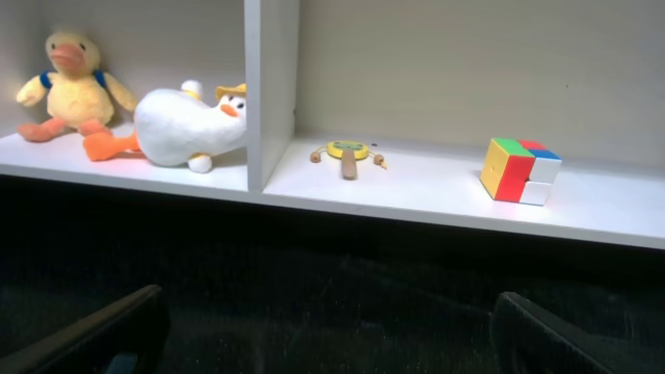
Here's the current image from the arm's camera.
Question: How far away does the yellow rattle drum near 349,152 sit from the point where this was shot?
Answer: 40.0 cm.

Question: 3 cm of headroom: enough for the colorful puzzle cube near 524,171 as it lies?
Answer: No.

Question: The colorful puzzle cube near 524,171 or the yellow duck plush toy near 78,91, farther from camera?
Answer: The yellow duck plush toy.

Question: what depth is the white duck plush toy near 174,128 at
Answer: 31.4 cm.

